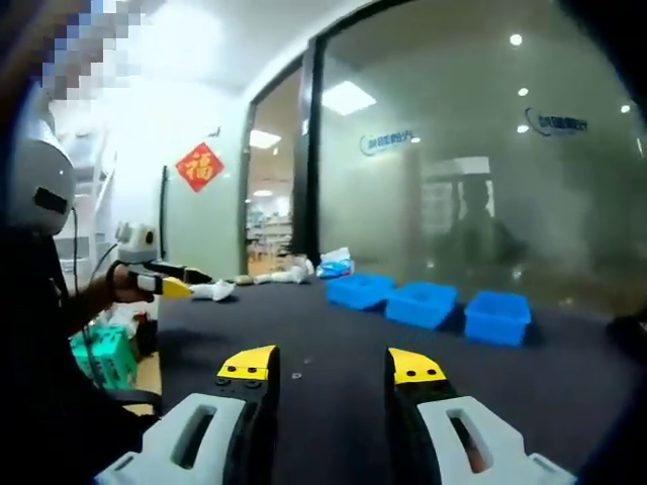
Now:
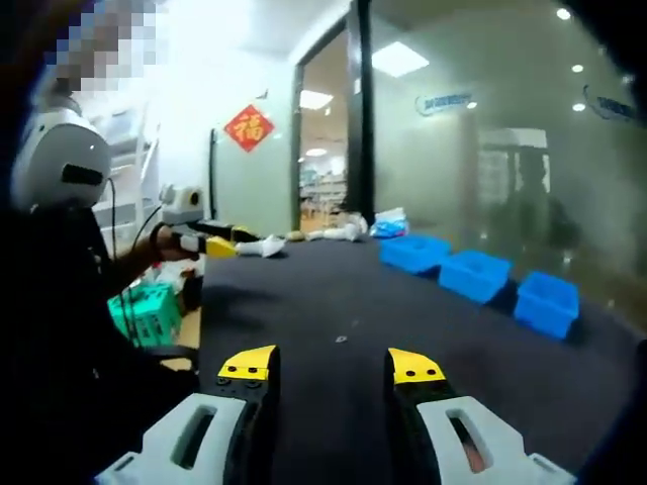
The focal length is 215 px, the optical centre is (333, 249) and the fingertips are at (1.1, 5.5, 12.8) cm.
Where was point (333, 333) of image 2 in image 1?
[288, 371]
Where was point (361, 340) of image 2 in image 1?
[315, 375]
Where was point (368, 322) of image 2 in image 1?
[320, 359]
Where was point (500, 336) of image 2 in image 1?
[455, 356]
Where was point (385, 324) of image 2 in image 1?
[336, 360]
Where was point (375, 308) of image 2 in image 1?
[325, 345]
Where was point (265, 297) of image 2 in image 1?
[216, 339]
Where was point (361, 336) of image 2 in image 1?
[315, 373]
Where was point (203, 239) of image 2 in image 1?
[160, 279]
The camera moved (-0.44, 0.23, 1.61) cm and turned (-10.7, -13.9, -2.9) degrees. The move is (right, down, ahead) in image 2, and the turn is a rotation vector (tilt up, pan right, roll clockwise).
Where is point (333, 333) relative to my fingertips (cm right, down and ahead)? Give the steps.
Same point in image 1: (288, 371)
Lens distortion: too large to triangulate
Estimated depth ≈ 25.4 cm
Right of the camera ≈ 0.0 cm
Down from the camera ≈ 10.5 cm
Offset = (right, down, depth) − fingertips = (0.0, 10.5, 25.4) − (1.1, 5.5, 12.8) = (-1.1, 5.0, 12.6) cm
Between the fingers? no
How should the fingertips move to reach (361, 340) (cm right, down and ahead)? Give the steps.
Same point in image 1: (315, 375)
Lens distortion: too large to triangulate
Estimated depth ≈ 24.1 cm
Right of the camera ≈ 3.4 cm
Down from the camera ≈ 11.0 cm
Offset = (right, down, depth) − fingertips = (3.4, 11.0, 24.1) − (1.1, 5.5, 12.8) = (2.3, 5.5, 11.3) cm
Between the fingers? no
